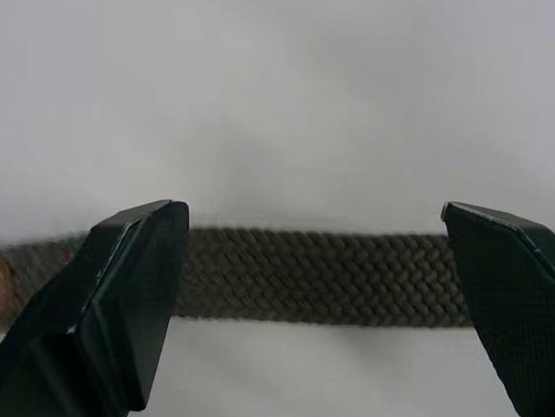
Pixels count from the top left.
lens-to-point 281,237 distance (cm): 13.9
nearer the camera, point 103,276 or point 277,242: point 103,276
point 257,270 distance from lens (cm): 13.8
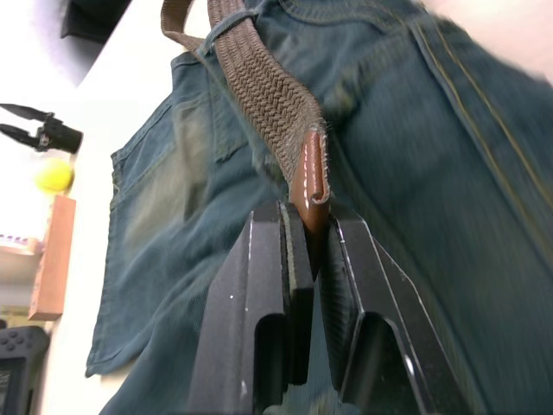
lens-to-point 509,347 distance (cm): 11.1
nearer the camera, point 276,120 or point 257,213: point 257,213
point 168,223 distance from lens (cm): 30.1
